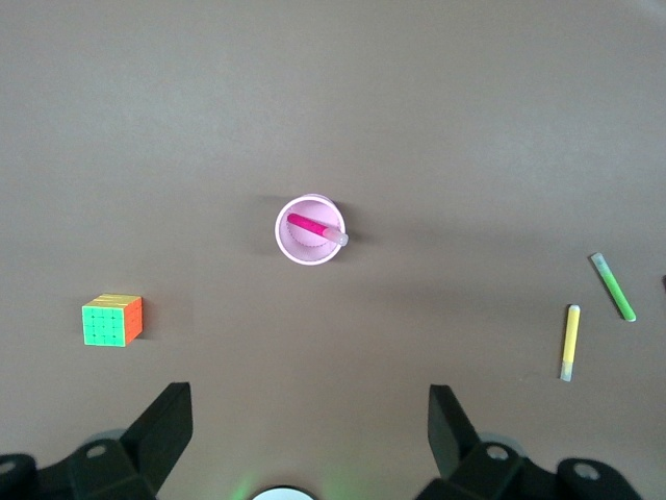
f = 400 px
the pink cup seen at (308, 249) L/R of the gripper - left
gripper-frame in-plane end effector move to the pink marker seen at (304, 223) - left: 0.035 m; up: 0.070 m
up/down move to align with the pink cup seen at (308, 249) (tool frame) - up: 0.031 m
